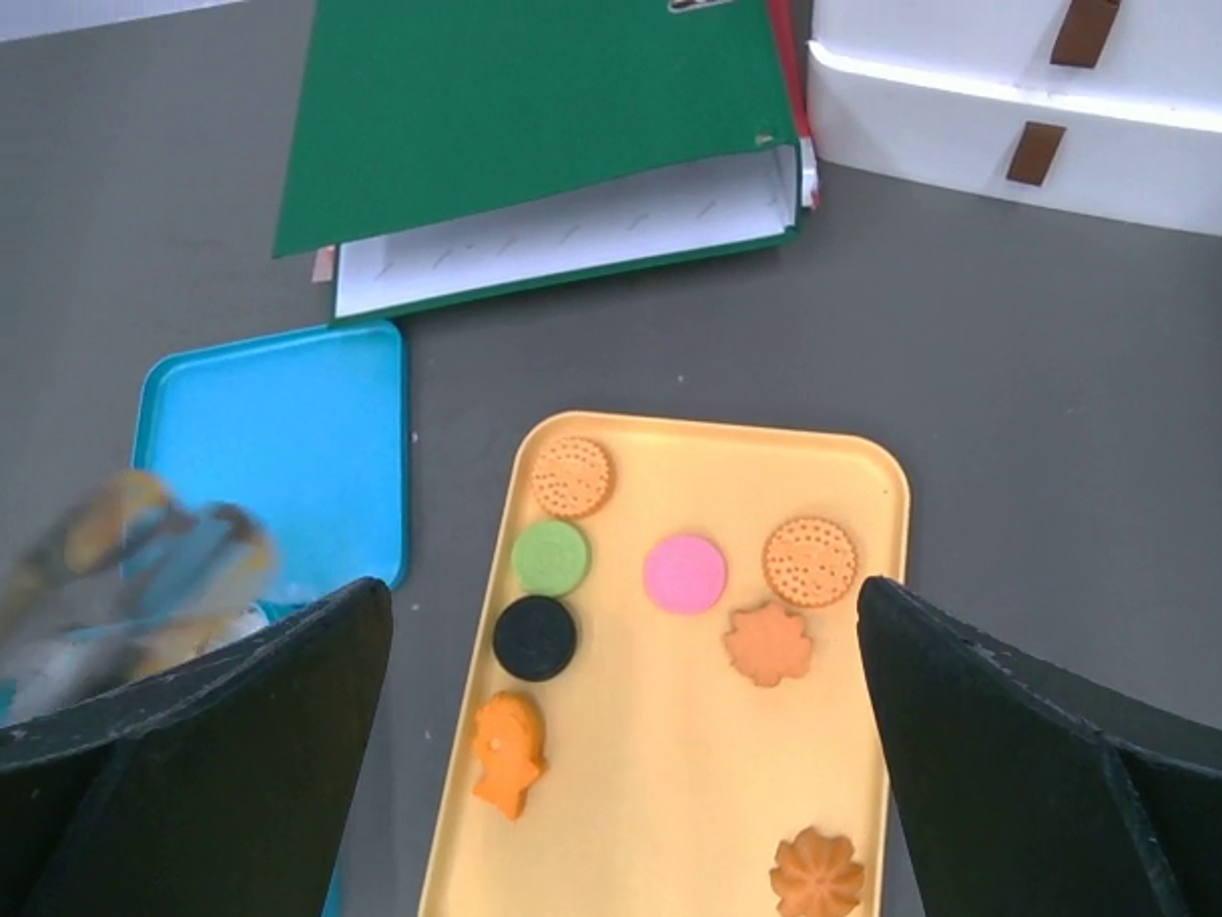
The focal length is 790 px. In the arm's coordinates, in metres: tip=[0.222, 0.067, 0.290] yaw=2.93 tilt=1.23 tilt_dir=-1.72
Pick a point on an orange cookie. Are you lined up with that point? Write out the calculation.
Orange cookie: pixel (809, 552)
Where the gripper would land if lowered straight down: (719, 711)
Error right in the image ≈ 0.050 m
Error up in the image ≈ 0.080 m
Image right, in the arm's axes = (cos(yaw), sin(yaw)) = (cos(2.93), sin(2.93)) = (-0.978, 0.210)
Image up, in the arm's axes = (-sin(yaw), cos(yaw)) = (-0.210, -0.978)
Move = error right × image right + error up × image up = 0.050 × (-0.978, 0.210) + 0.080 × (-0.210, -0.978) = (-0.066, -0.068) m
Goal = tip + move = (0.222, 0.067) + (-0.066, -0.068) = (0.156, -0.001) m
Distance to move = √((-0.066)² + (-0.068)²) = 0.095 m
Lined up (within 0.02 m)? 0.095 ≥ 0.02, so no
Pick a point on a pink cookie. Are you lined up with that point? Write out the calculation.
Pink cookie: pixel (685, 572)
Where the gripper would land if lowered straight down: (719, 711)
Error right in the image ≈ -0.017 m
Error up in the image ≈ 0.073 m
Image right, in the arm's axes = (cos(yaw), sin(yaw)) = (cos(2.93), sin(2.93)) = (-0.978, 0.210)
Image up, in the arm's axes = (-sin(yaw), cos(yaw)) = (-0.210, -0.978)
Move = error right × image right + error up × image up = -0.017 × (-0.978, 0.210) + 0.073 × (-0.210, -0.978) = (0.001, -0.075) m
Goal = tip + move = (0.222, 0.067) + (0.001, -0.075) = (0.223, -0.008) m
Distance to move = √(0.001² + (-0.075)²) = 0.075 m
Lined up (within 0.02 m)? 0.075 ≥ 0.02, so no
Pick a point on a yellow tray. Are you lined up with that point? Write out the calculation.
Yellow tray: pixel (635, 857)
Where the gripper would land if lowered straight down: (719, 711)
Error right in the image ≈ -0.045 m
Error up in the image ≈ -0.070 m
Image right, in the arm's axes = (cos(yaw), sin(yaw)) = (cos(2.93), sin(2.93)) = (-0.978, 0.210)
Image up, in the arm's axes = (-sin(yaw), cos(yaw)) = (-0.210, -0.978)
Move = error right × image right + error up × image up = -0.045 × (-0.978, 0.210) + (-0.070) × (-0.210, -0.978) = (0.059, 0.059) m
Goal = tip + move = (0.222, 0.067) + (0.059, 0.059) = (0.281, 0.126) m
Distance to move = √(0.059² + 0.059²) = 0.083 m
Lined up (within 0.02 m)? 0.083 ≥ 0.02, so no
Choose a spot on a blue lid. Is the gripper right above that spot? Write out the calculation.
Blue lid: pixel (283, 426)
Where the gripper would land if lowered straight down: (719, 711)
Error right in the image ≈ -0.275 m
Error up in the image ≈ 0.179 m
Image right, in the arm's axes = (cos(yaw), sin(yaw)) = (cos(2.93), sin(2.93)) = (-0.978, 0.210)
Image up, in the arm's axes = (-sin(yaw), cos(yaw)) = (-0.210, -0.978)
Move = error right × image right + error up × image up = -0.275 × (-0.978, 0.210) + 0.179 × (-0.210, -0.978) = (0.231, -0.233) m
Goal = tip + move = (0.222, 0.067) + (0.231, -0.233) = (0.453, -0.166) m
Distance to move = √(0.231² + (-0.233)²) = 0.328 m
Lined up (within 0.02 m)? 0.328 ≥ 0.02, so no
